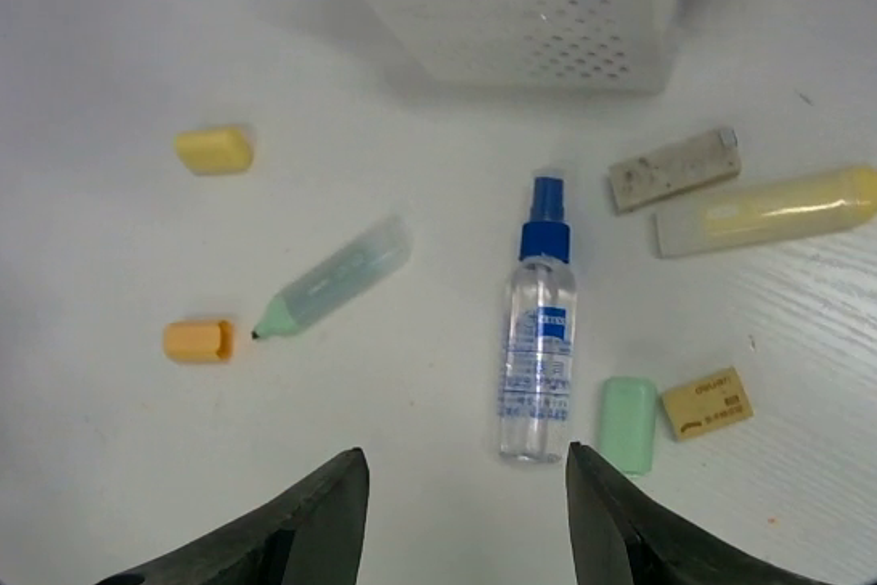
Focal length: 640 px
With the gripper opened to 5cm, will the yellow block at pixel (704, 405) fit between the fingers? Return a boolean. true
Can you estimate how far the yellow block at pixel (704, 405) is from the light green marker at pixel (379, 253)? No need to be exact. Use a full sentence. The distance separating the light green marker at pixel (379, 253) and the yellow block at pixel (704, 405) is roughly 17cm.
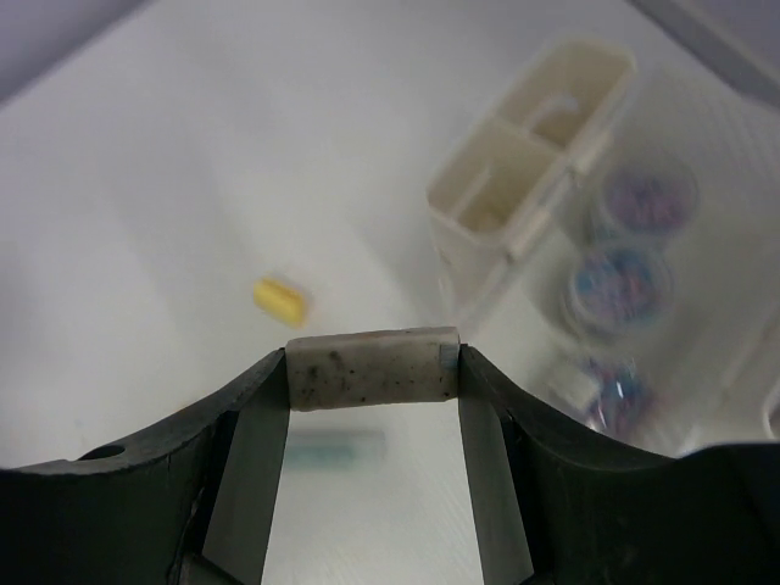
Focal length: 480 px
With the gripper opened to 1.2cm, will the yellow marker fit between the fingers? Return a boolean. false
